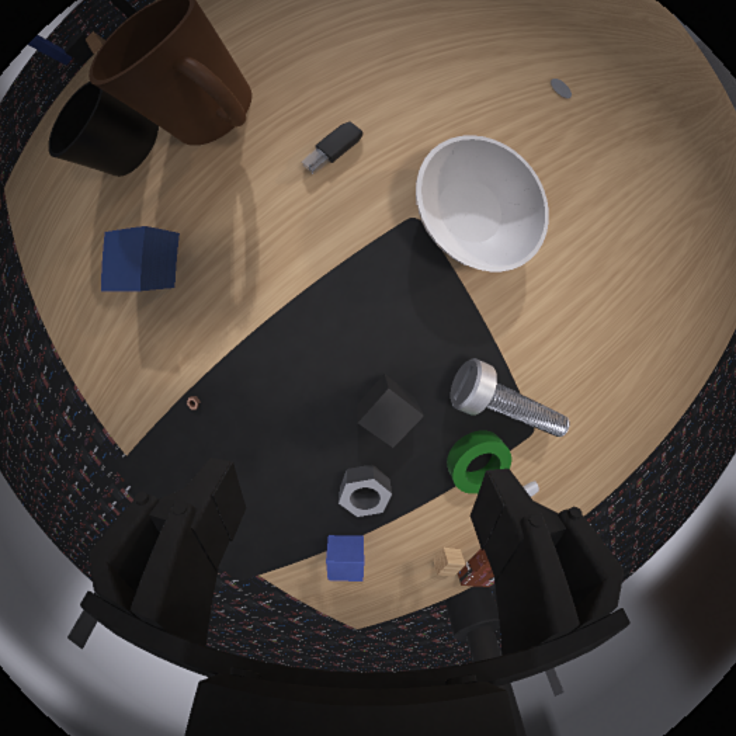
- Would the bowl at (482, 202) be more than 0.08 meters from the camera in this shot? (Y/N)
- Y
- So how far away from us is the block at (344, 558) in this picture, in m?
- Approximately 0.230 meters
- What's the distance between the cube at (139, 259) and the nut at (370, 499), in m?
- Approximately 0.256 meters
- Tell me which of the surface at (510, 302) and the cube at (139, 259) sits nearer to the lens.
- The cube at (139, 259)
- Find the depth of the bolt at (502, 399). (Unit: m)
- Approximately 0.193 meters
